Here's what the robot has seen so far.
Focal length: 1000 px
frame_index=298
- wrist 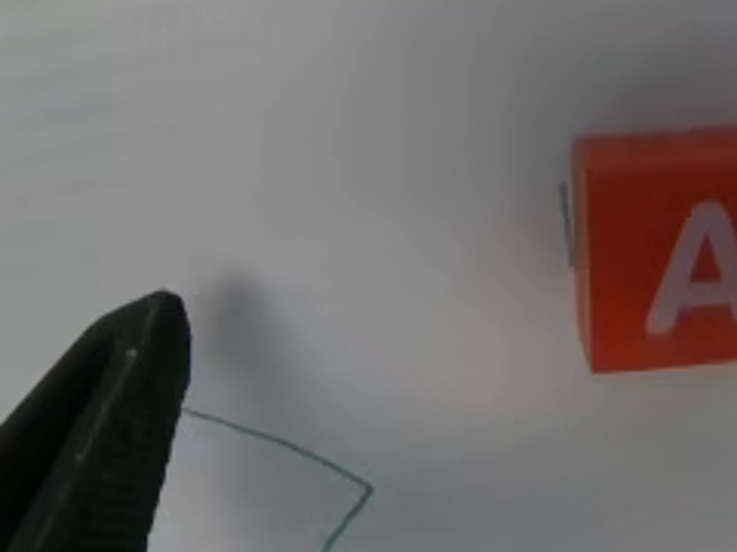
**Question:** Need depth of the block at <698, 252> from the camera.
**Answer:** I'd say 11.9 cm.

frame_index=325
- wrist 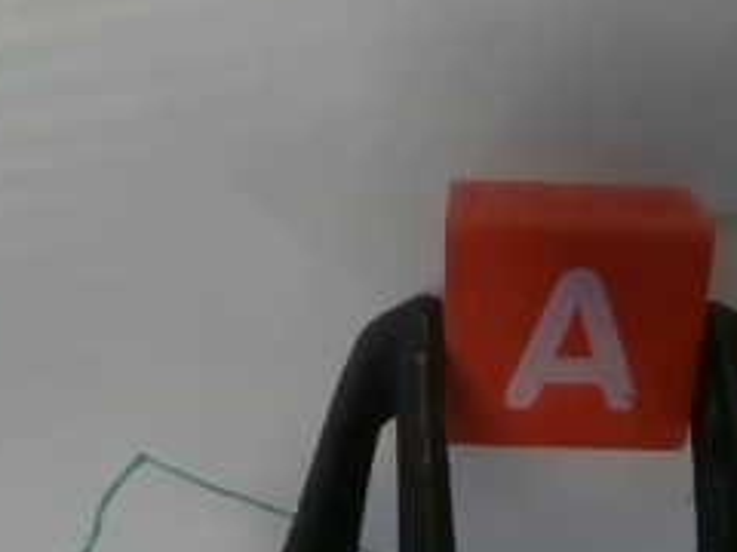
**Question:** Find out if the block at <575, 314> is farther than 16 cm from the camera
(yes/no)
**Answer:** No

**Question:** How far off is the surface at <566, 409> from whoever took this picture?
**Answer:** That's 11.1 cm.

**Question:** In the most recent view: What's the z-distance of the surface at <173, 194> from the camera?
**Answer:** Roughly 12.3 cm from the viewpoint.

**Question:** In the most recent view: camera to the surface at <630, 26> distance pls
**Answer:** Around 11.1 cm.

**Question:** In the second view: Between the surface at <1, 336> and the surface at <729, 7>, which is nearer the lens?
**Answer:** The surface at <729, 7>, by the look of it.

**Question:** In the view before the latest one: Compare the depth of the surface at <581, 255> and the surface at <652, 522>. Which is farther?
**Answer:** The surface at <652, 522> is the farther one.

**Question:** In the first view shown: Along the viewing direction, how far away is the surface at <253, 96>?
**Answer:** Roughly 13.2 cm.

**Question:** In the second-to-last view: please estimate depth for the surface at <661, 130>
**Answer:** 13.0 cm or so.

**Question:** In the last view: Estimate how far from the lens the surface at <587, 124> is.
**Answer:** Looks like 11.5 cm.

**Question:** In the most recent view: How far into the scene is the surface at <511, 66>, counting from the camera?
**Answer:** Around 11.3 cm.

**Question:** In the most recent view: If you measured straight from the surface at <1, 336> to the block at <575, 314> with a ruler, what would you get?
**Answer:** Looks like 7.4 cm.

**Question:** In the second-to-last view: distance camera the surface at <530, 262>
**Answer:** It's about 13.8 cm away.

